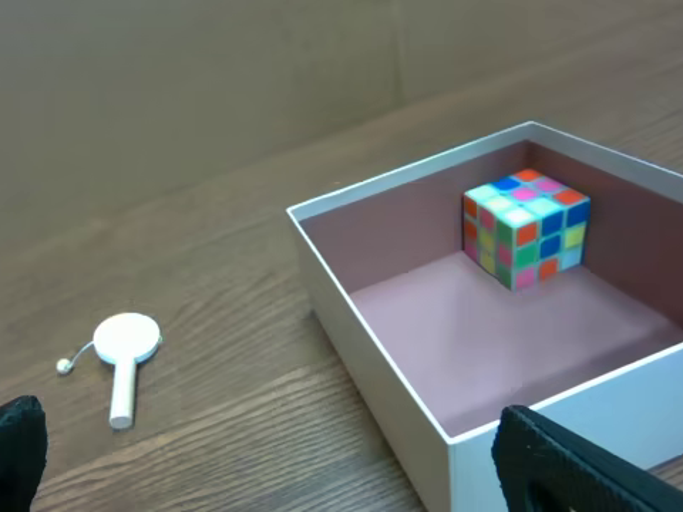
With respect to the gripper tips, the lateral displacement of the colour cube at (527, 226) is 16.3 centimeters right.
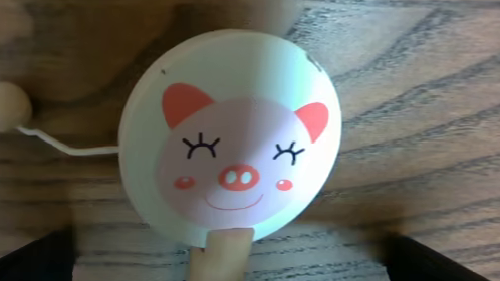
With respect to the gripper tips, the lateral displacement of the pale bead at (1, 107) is 5.7 centimeters left.
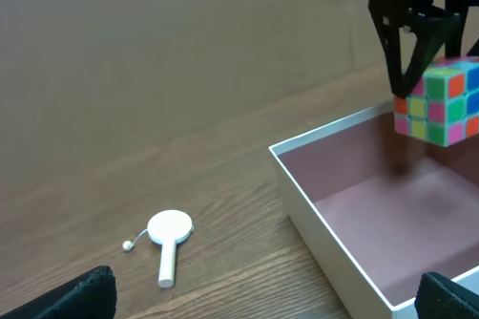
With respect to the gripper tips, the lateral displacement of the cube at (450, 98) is 13.8 centimeters right.
